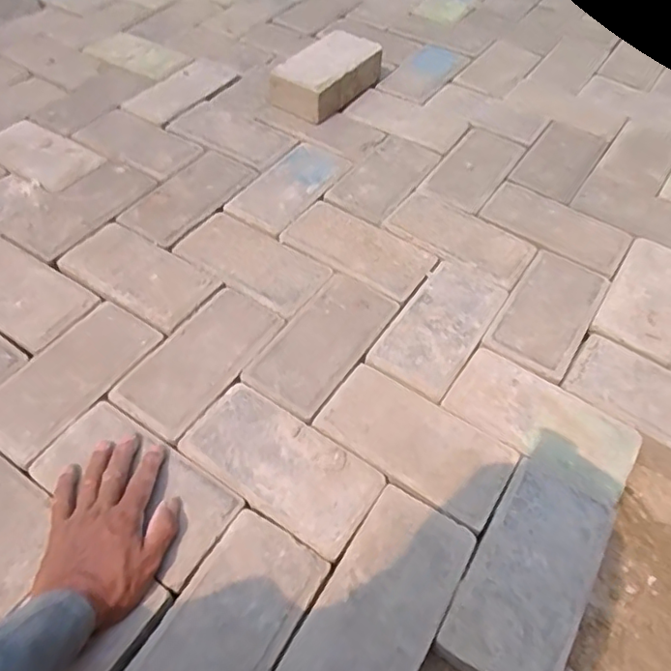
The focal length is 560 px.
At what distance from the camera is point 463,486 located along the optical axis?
0.584 meters

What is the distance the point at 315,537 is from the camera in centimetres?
54.6

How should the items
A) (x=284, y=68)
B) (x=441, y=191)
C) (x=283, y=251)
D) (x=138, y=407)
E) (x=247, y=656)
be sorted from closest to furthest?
1. (x=247, y=656)
2. (x=138, y=407)
3. (x=283, y=251)
4. (x=441, y=191)
5. (x=284, y=68)

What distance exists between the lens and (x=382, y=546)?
0.540m

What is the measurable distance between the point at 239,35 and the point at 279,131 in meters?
0.385

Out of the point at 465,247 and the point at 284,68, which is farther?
the point at 284,68

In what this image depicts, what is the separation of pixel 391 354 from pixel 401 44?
0.816 m

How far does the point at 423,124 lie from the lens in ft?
3.302

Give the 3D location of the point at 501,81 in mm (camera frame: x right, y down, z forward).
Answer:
(328, -502, 1110)

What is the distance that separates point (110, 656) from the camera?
47.9 cm

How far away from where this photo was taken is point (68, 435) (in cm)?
60.4

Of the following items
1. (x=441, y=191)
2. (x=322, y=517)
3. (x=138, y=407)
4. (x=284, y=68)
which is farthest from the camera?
(x=284, y=68)

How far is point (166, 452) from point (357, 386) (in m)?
0.222

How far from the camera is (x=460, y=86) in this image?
1.092 m

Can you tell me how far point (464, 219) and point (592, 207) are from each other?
0.206 m

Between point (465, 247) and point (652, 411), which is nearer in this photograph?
point (652, 411)

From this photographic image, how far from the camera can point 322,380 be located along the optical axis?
657 mm

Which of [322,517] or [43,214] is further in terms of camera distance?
[43,214]

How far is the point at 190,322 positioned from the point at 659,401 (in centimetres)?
57.3

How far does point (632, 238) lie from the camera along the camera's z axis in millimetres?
827

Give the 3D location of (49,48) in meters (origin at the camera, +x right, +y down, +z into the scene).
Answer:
(-0.590, -0.592, 1.158)

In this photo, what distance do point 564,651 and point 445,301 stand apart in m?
0.407

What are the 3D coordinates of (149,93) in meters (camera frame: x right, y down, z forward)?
(-0.346, -0.450, 1.044)
